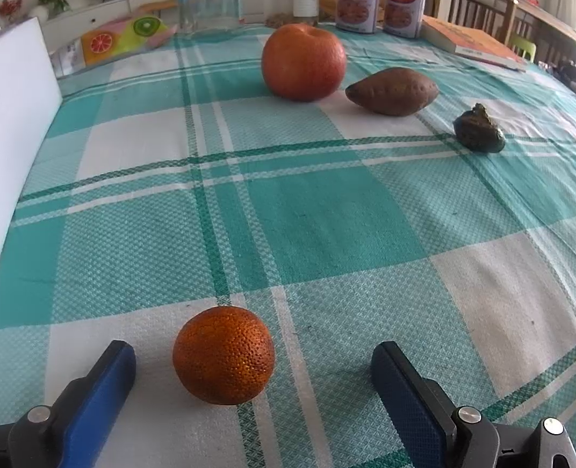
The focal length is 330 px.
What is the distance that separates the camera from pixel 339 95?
0.260 meters

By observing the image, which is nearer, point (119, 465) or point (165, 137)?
point (119, 465)

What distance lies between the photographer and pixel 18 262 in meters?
0.132

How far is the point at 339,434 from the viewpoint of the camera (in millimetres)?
98

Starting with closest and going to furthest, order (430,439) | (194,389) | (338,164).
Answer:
(430,439)
(194,389)
(338,164)

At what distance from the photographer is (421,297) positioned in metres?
0.136

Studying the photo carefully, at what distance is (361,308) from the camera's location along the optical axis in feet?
0.430

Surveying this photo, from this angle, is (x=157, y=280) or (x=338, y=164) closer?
(x=157, y=280)

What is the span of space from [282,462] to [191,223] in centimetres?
11.4

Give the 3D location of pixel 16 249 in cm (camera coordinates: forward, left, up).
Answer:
(13.8, 14.8, -0.6)

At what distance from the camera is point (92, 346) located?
0.109 metres

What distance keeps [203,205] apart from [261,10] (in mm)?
435

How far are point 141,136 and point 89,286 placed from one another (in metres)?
0.124

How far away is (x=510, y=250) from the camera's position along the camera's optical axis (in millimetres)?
158

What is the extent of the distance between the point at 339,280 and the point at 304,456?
7.3cm

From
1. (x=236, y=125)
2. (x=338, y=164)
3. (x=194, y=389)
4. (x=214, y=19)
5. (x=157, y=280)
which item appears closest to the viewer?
(x=194, y=389)

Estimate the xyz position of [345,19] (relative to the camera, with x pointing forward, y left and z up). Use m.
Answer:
(0.420, -0.095, 0.323)

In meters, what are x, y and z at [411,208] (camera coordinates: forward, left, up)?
(0.172, -0.067, 0.015)

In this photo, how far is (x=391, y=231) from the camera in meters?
0.160

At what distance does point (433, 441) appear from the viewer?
0.065 meters

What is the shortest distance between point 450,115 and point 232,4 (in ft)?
1.021

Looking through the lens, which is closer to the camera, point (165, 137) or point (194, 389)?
point (194, 389)

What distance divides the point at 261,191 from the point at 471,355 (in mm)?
130
